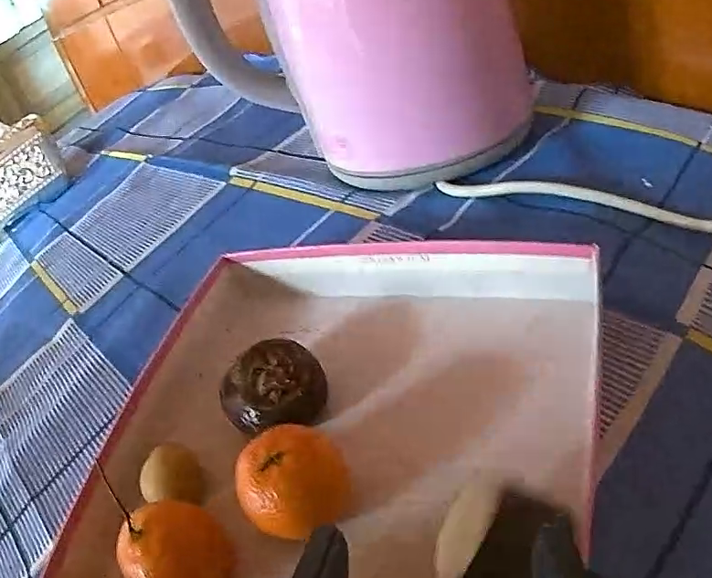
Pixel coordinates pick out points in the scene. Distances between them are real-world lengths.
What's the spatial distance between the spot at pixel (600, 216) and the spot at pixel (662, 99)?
17.8 cm.
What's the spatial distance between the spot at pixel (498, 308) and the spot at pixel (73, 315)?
29.8 cm.
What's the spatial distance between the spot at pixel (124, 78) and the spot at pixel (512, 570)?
117.4 cm.
